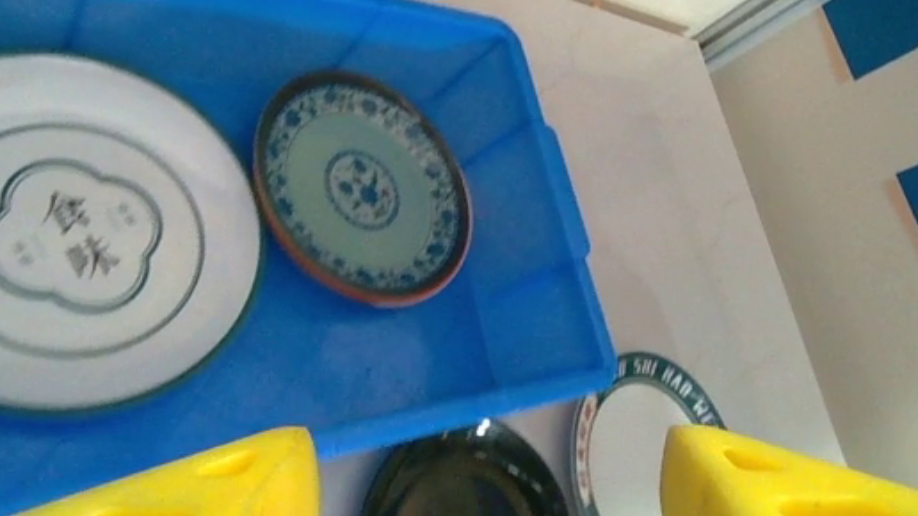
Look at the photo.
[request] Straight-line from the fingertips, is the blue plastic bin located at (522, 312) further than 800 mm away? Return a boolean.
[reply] false
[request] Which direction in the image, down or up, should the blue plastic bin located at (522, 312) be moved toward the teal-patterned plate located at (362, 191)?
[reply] up
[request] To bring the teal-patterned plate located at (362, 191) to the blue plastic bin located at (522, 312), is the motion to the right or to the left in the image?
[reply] right
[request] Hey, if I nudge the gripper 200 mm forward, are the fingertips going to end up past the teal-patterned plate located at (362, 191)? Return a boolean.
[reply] false
